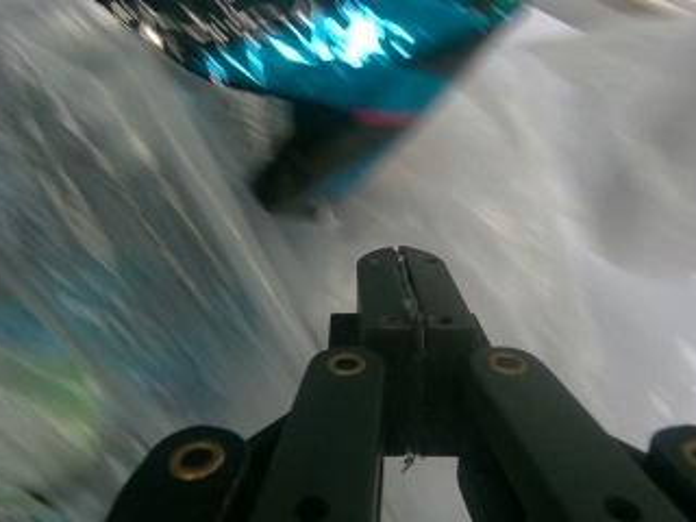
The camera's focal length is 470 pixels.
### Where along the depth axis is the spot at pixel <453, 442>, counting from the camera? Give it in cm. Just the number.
8.2

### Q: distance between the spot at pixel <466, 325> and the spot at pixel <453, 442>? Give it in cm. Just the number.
2.1

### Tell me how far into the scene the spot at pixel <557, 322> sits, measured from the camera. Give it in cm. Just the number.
17.2

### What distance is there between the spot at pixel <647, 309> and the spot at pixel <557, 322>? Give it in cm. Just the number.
3.1

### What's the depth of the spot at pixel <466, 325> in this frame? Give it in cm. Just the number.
8.1

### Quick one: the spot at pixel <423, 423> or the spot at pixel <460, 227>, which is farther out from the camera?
spot at pixel <460, 227>

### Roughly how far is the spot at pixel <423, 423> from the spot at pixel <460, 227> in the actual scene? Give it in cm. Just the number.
12.0

